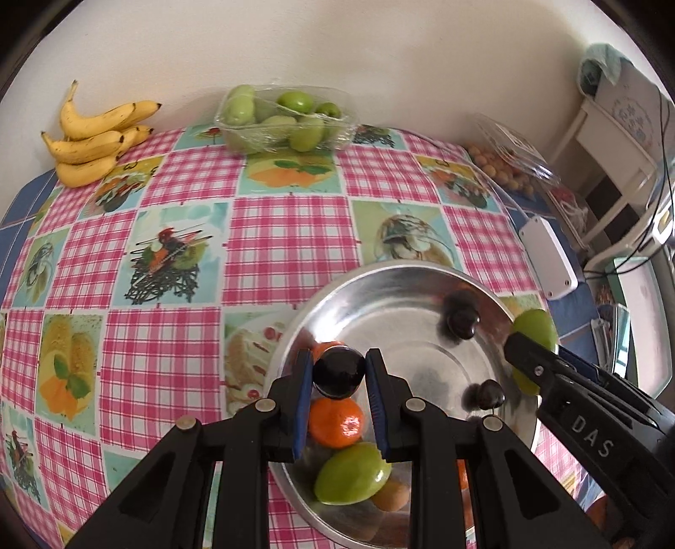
A gripper closing on the dark round fruit located at (338,373) needs an opening of about 2.3 centimeters.
